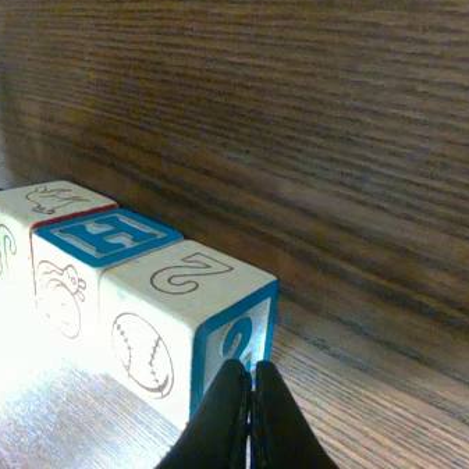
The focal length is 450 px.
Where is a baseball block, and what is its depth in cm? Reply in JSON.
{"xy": [187, 299], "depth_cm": 9.6}
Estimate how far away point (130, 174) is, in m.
0.14
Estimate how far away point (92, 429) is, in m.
0.19
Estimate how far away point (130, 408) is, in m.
0.17
